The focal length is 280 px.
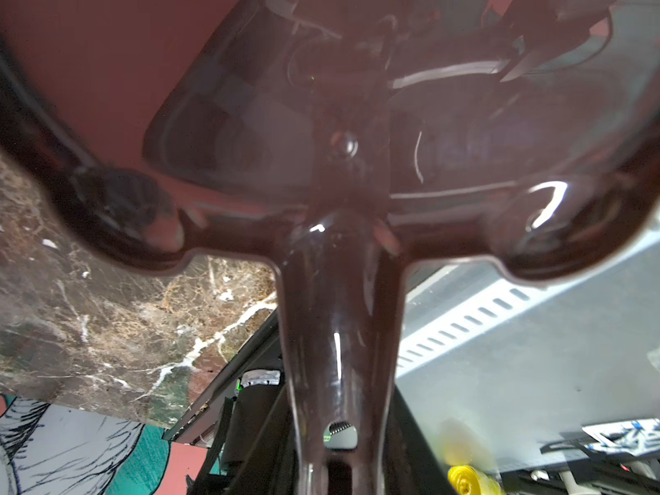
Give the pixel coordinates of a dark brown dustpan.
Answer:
(337,129)

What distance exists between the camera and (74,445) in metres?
0.396

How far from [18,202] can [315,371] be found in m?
0.183

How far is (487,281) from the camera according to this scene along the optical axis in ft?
0.520

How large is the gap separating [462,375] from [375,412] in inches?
8.50

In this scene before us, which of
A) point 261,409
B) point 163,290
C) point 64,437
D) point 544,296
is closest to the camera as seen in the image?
point 544,296

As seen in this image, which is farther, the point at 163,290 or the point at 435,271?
the point at 163,290

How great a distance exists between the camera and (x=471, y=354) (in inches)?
8.40

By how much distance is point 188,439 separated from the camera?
44.1 centimetres

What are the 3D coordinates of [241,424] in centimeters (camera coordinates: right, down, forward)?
(-6.7, 12.6, 21.8)

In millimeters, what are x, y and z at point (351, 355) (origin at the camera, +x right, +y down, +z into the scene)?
(5, 23, 64)

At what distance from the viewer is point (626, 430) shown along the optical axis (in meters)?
0.294

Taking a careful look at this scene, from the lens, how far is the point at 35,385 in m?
0.323

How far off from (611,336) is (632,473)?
44.5 cm

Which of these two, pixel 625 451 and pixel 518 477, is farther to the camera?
pixel 518 477

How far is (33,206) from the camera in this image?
14.8 centimetres

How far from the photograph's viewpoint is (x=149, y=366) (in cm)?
27.0

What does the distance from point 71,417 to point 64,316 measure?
30.2cm
